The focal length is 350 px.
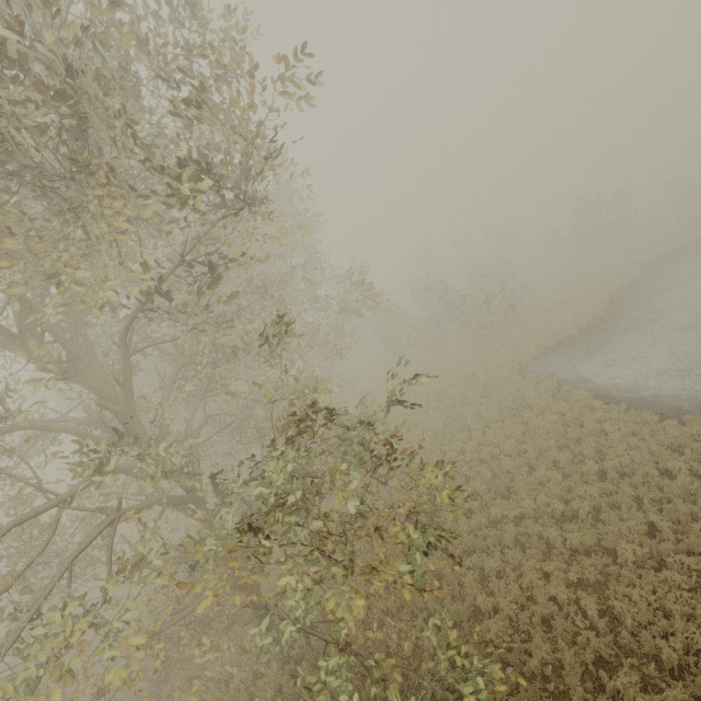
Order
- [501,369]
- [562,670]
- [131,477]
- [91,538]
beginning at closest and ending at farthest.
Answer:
[91,538] < [131,477] < [562,670] < [501,369]

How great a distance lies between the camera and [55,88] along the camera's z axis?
3.73 metres

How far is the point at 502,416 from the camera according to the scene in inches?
697

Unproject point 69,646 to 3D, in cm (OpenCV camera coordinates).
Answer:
(-399, 421, 498)

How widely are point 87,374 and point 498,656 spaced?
40.9 ft

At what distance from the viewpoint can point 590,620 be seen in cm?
911

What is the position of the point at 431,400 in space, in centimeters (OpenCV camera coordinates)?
(483, 299, 2103)

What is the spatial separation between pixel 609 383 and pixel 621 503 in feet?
25.8

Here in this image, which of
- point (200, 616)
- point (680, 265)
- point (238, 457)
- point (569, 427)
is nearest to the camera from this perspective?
point (200, 616)

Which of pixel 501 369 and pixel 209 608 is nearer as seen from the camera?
pixel 209 608

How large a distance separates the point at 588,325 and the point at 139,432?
25902 millimetres

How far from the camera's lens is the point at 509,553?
11.2 meters

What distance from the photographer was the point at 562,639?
8945 mm

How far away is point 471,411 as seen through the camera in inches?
746

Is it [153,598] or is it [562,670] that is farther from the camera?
[153,598]

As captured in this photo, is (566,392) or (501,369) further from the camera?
(501,369)

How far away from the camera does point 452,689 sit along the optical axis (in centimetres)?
710

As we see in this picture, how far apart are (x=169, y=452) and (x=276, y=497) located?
6.67 feet

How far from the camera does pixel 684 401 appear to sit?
14.6 metres

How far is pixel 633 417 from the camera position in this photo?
563 inches
